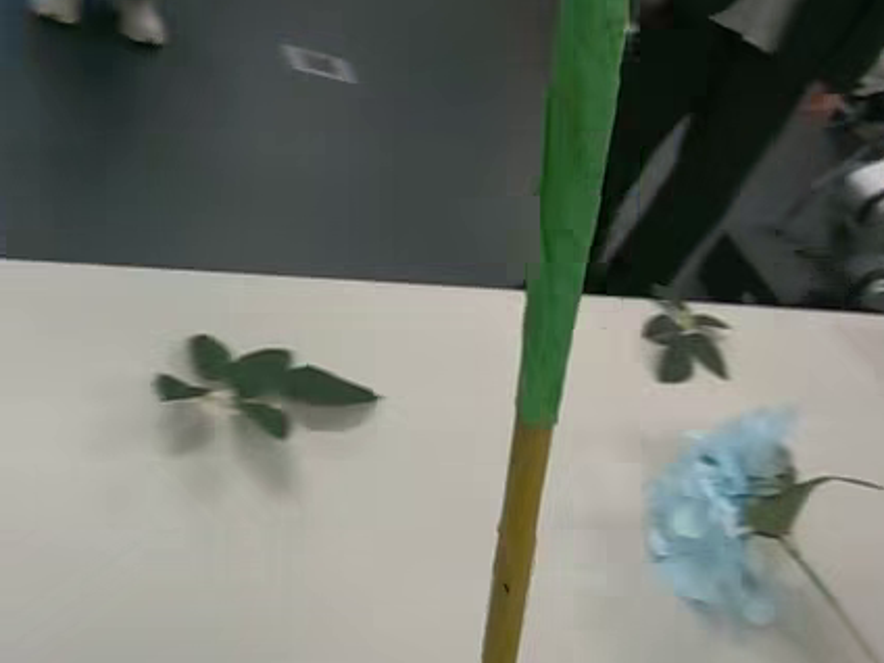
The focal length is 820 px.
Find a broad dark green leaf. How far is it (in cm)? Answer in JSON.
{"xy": [307, 384], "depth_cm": 52.3}
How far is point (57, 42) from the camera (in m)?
1.99
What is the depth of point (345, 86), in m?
2.49
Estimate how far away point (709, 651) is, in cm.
53.1
